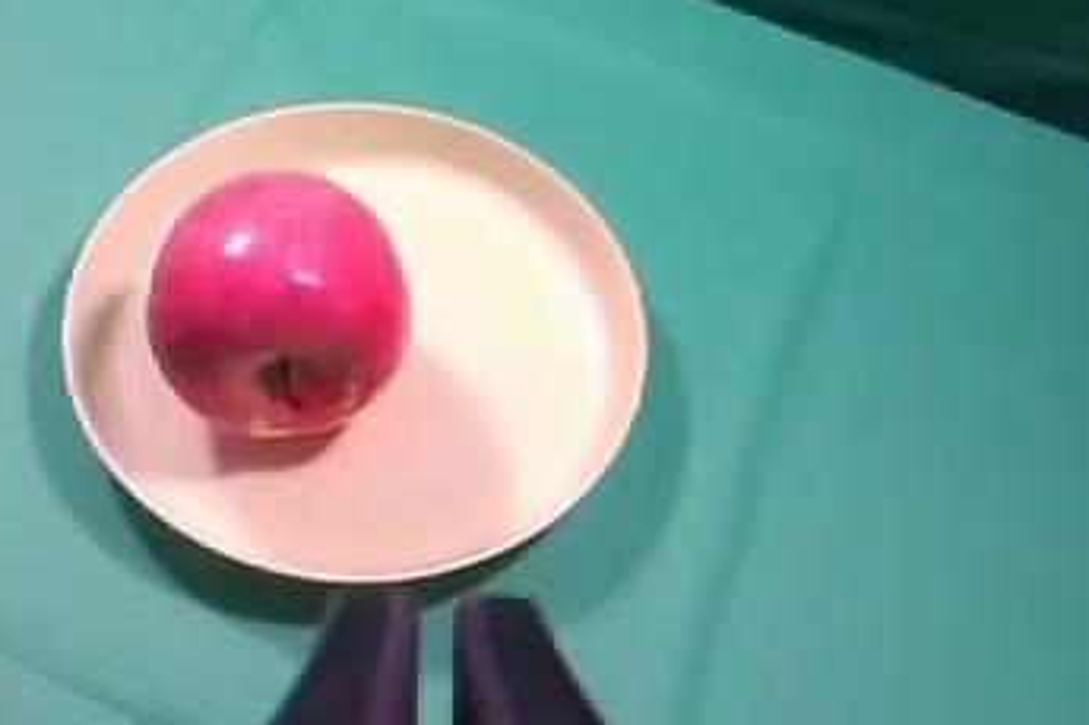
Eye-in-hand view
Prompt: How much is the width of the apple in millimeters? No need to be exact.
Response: roughly 66 millimetres

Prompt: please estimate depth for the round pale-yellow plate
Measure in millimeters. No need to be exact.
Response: Estimated at 545 millimetres.

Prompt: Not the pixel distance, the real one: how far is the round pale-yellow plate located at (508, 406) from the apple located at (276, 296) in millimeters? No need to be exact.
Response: My estimate is 102 millimetres.

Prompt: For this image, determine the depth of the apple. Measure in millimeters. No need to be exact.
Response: 469 millimetres or so.

